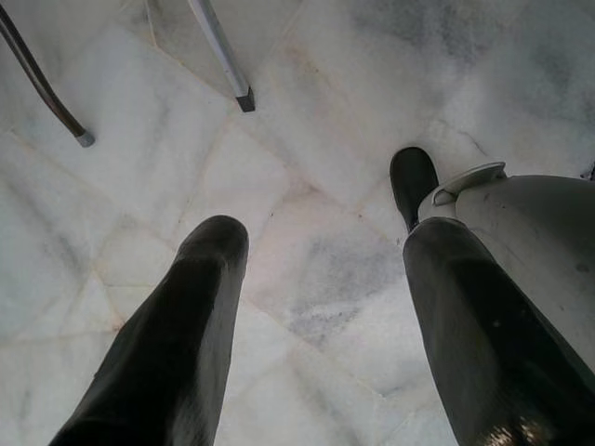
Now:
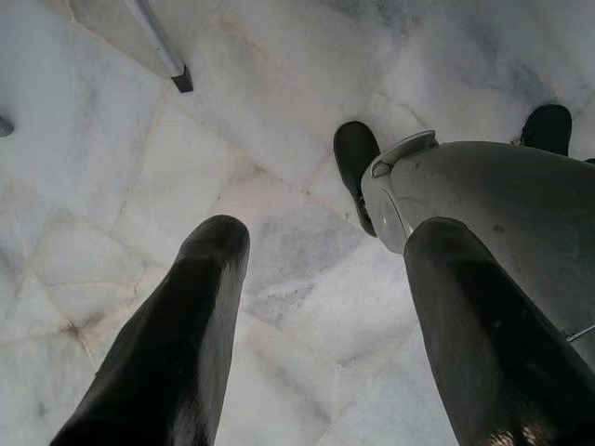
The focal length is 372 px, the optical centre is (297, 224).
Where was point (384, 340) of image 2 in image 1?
[429, 374]
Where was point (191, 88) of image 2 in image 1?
[253, 108]
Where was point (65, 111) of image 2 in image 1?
[139, 126]
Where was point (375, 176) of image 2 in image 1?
[436, 204]
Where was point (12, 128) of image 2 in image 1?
[93, 140]
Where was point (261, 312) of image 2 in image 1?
[304, 331]
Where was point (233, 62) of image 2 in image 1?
[296, 86]
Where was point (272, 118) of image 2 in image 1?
[330, 140]
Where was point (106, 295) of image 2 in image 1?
hidden
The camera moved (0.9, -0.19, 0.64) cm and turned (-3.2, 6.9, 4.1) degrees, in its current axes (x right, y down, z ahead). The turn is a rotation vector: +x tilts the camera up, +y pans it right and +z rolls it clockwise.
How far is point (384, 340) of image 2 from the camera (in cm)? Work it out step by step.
In image 1: (429, 374)
Lens distortion: small
Without the rotation = (429, 374) rotated by (3.2, -6.9, -4.1) degrees = (387, 338)
Disparity in x = 387 - 384 = 3 px, too small to triangulate
Depth ≈ 67.5 cm
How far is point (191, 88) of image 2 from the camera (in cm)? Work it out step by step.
In image 1: (253, 108)
Lens distortion: small
Without the rotation = (253, 108) rotated by (3.2, -6.9, -4.1) degrees = (196, 87)
Disparity in x = 196 - 191 = 5 px, too small to triangulate
Depth ≈ 58.3 cm
